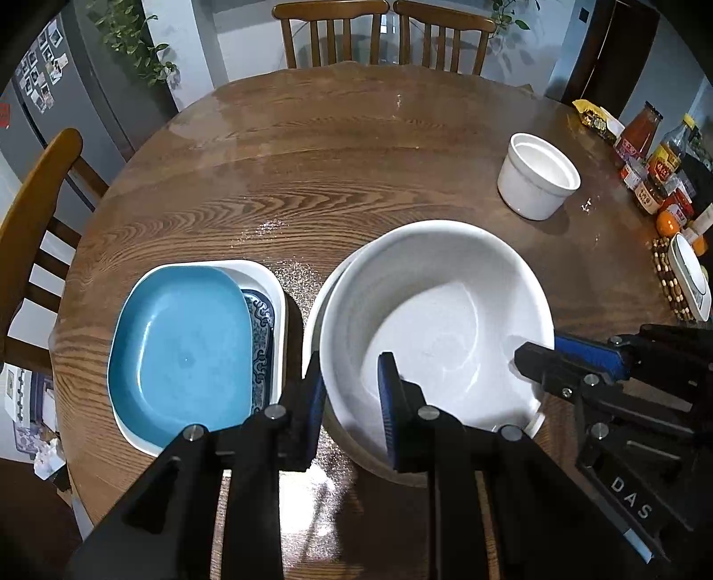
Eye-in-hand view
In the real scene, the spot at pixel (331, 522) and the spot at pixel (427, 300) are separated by 159 millimeters, point to point.
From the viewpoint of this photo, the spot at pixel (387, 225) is 229 millimeters away.
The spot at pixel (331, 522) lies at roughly 132 millimeters from the camera.
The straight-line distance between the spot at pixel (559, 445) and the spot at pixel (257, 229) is 318 millimeters.
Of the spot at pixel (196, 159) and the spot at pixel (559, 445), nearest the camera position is the spot at pixel (559, 445).
